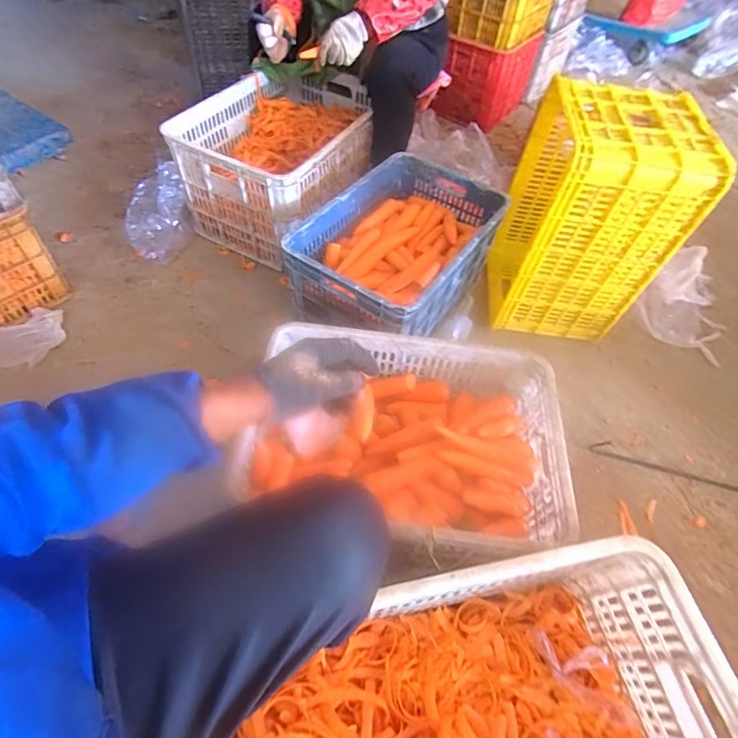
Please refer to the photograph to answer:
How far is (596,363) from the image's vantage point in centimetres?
116.3

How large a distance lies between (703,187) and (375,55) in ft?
3.165

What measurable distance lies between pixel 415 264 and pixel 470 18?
126.9 centimetres

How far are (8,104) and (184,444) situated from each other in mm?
1861

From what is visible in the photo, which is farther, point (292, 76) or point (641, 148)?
point (292, 76)

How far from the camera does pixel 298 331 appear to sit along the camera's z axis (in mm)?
863

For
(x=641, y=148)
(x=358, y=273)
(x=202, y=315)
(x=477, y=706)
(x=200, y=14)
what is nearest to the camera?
(x=477, y=706)

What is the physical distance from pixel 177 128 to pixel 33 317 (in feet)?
2.050

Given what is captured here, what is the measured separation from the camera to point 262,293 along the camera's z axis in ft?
3.979

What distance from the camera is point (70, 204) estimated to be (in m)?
1.446

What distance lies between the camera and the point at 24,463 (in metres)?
0.340

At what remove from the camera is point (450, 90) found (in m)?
1.821

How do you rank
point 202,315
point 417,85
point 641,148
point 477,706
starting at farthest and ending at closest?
point 417,85 > point 202,315 > point 641,148 > point 477,706

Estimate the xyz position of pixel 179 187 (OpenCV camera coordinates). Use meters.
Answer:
(-0.551, -0.528, 1.227)

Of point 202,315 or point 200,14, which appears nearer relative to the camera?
point 202,315

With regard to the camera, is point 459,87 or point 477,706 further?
point 459,87

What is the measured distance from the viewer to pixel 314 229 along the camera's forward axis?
103.9cm

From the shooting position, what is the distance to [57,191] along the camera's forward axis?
1.464m

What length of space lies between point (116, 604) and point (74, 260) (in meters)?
1.268

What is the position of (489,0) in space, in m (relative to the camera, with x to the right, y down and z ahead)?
(0.441, -1.346, 1.546)

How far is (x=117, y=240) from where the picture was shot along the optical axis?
4.338 feet

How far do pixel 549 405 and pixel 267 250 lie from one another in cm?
91.5

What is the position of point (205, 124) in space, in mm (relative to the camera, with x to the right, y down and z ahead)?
(-477, -715, 1234)
